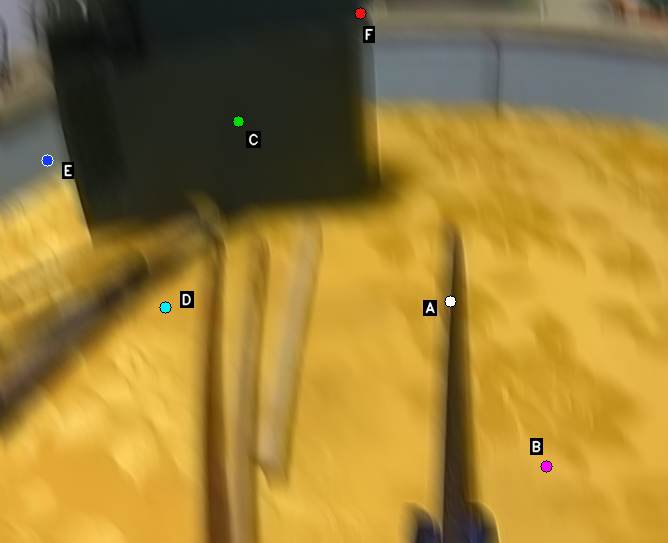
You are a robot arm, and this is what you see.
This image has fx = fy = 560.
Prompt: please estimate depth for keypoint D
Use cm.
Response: Roughly 27.7 centimeters.

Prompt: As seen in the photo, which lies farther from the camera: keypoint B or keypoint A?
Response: Keypoint A.

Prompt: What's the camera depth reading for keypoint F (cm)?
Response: Roughly 33.3 centimeters.

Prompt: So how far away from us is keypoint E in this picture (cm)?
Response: Roughly 100.3 centimeters.

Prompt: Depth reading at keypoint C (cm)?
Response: Roughly 33.5 centimeters.

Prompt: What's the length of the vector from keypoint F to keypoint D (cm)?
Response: Roughly 21.2 centimeters.

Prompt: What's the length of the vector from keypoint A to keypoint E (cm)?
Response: Roughly 102.2 centimeters.

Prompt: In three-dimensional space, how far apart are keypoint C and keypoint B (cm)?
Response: Roughly 26.8 centimeters.

